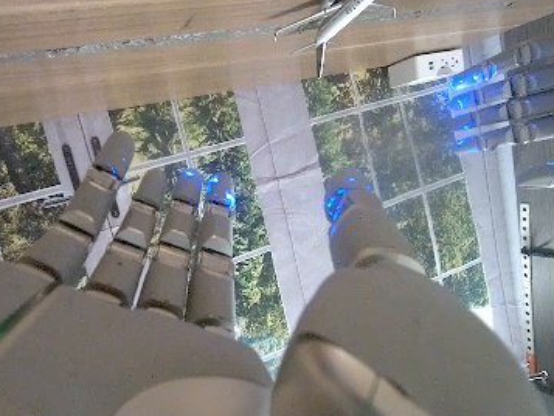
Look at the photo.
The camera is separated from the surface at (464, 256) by 0.91 m.
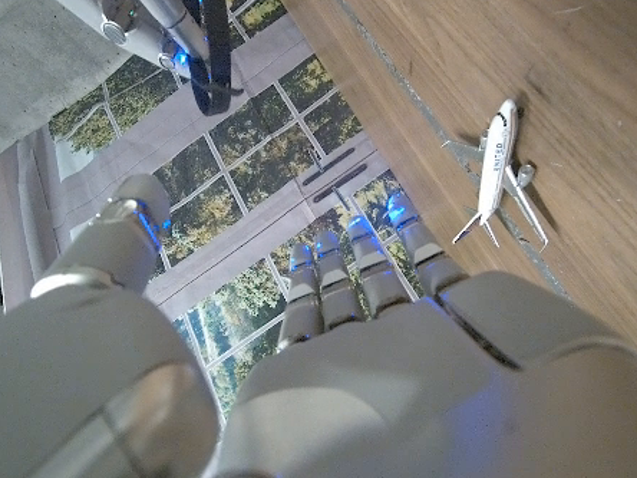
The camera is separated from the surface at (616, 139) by 0.16 m.
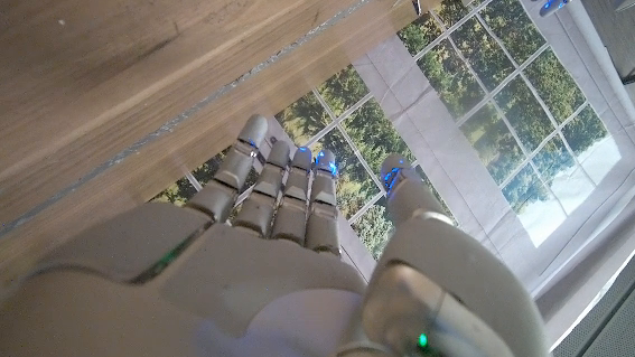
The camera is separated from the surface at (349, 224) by 0.59 m.
